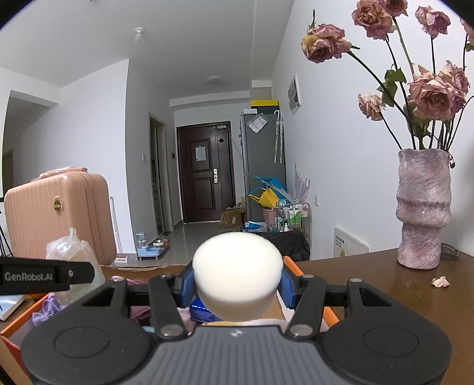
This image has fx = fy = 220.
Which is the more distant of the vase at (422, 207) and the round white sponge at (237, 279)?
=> vase
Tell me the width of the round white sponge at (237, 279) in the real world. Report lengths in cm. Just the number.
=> 5.0
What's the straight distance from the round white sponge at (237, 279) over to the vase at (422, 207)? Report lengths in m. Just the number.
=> 0.396
